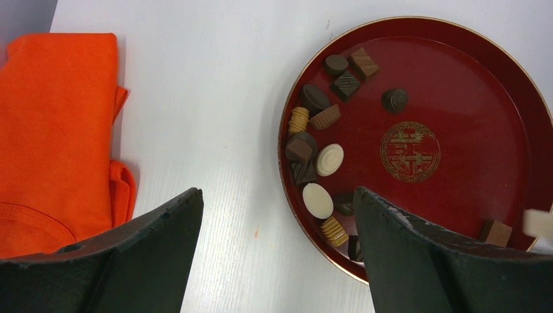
Is the orange cloth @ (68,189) left or right of the robot hand?
left
Is the round red plate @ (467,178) left or right of the gripper, and by how much? I need it in centimeters.
right 21.5 centimeters
I need to know whether the chocolate @ (344,87) is less than 14 centimeters from the hand's fingertips.
no
How far ahead of your fingertips is the orange cloth, counting only the way the gripper faces? I need it in centimeters.
8.1 centimeters
